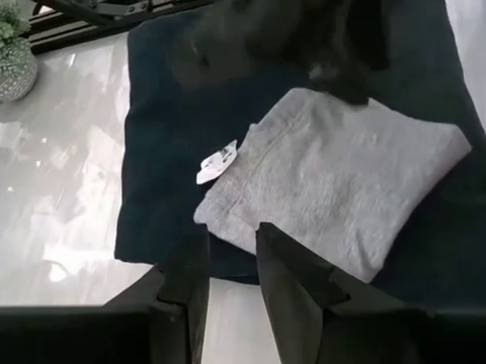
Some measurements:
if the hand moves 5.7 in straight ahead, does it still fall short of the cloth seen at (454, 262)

no

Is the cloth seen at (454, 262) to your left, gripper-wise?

no

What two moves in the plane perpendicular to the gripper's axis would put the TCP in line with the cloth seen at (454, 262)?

6.0 in to the right, then 2.5 in down

